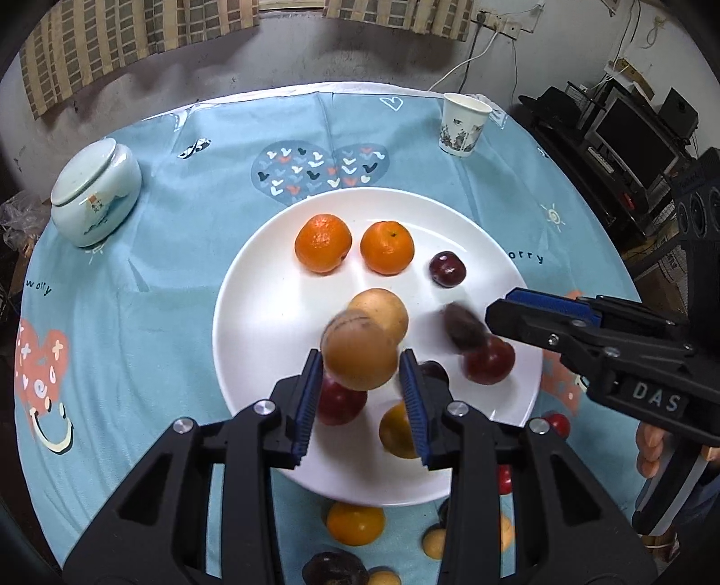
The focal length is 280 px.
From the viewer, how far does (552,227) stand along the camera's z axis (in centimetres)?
30.3

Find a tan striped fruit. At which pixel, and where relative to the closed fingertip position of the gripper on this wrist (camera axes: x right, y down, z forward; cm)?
(360,356), offset (0.1, -0.4, -1.4)

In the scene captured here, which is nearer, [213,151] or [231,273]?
[231,273]

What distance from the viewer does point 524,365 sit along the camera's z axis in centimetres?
19.2

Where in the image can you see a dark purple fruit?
(464, 326)

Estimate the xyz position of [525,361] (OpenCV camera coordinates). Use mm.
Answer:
(137, 63, 193)

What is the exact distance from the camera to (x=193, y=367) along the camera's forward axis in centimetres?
17.9

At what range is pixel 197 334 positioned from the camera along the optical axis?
19.1 cm

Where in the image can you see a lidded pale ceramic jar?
(95,194)

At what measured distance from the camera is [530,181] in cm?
34.7

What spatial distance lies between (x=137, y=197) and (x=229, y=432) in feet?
1.08

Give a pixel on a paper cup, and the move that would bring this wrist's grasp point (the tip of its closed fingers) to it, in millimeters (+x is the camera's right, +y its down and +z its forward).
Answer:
[464,124], offset (140, -251, 177)

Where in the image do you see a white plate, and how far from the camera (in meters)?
(270,279), 0.211 meters

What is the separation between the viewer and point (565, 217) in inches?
12.46

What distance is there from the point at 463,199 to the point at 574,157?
885 millimetres

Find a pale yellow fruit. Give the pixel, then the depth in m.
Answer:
[387, 311], 0.184 m

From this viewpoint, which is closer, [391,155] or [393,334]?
[393,334]

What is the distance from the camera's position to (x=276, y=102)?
1.201 feet

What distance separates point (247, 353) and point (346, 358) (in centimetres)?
9.7

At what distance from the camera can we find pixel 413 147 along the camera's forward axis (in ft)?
1.13

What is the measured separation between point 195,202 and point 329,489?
0.29 meters

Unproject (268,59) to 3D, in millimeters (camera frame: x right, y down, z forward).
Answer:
(-295, -731, 633)

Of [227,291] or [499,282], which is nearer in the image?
[227,291]
